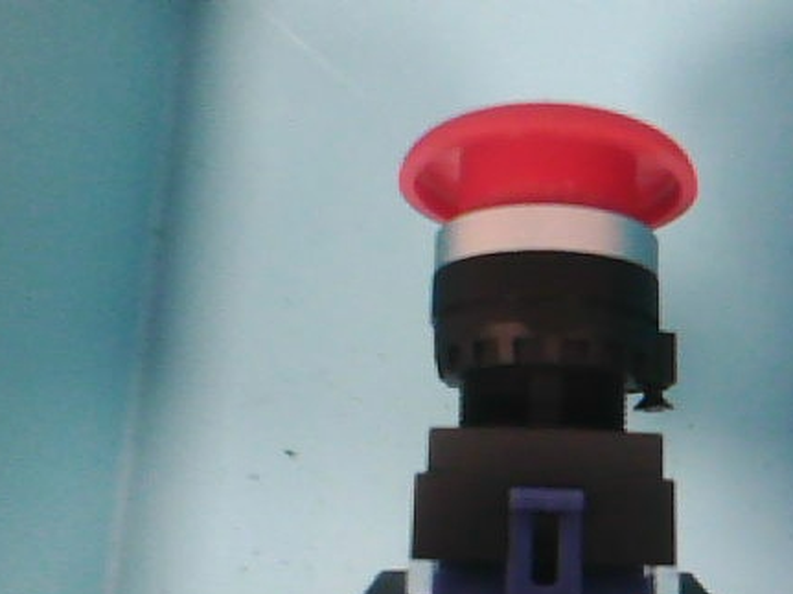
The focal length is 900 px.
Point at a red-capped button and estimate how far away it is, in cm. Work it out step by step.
Location: (508, 155)
Edges: (406, 159), (691, 166)
Size in pixels = sqrt((691 - 406)^2 + (166 - 159)^2) = 285 px
Actual size ≈ 3.5 cm
Distance from the camera = focal length * actual size / size in pixels = 900 * 3.5 / 285 = 11.1 cm
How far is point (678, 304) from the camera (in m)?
0.211
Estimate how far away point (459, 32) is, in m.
0.226
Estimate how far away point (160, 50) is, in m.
0.220
